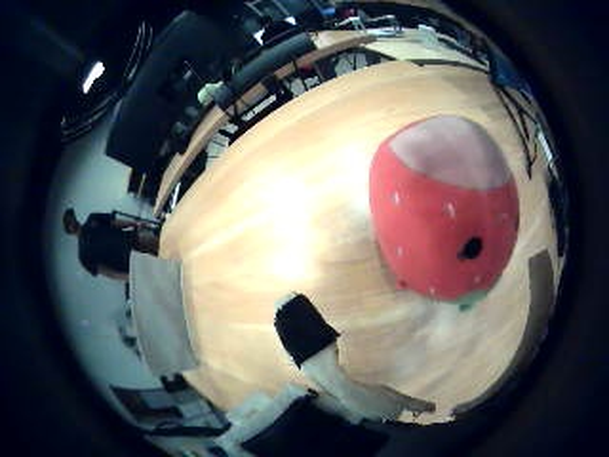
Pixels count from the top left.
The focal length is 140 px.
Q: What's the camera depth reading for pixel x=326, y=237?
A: Measured from the camera, pixel x=326, y=237 is 16.3 cm away.
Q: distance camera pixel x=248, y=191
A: By my estimate, pixel x=248, y=191 is 25.3 cm from the camera.
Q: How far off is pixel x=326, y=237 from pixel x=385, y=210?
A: Between pixel x=385, y=210 and pixel x=326, y=237, the distance is 9.4 cm.
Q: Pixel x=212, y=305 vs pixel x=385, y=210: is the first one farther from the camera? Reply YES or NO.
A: YES
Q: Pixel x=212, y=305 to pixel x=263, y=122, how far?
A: distance from pixel x=212, y=305 to pixel x=263, y=122 is roughly 42.9 cm
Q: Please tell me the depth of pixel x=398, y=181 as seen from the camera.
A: From the viewpoint of this photo, pixel x=398, y=181 is 6.1 cm away.
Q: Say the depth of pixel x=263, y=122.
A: From the lens, pixel x=263, y=122 is about 30.1 cm away.
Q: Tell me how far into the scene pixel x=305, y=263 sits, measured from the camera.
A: The depth at pixel x=305, y=263 is 16.7 cm.
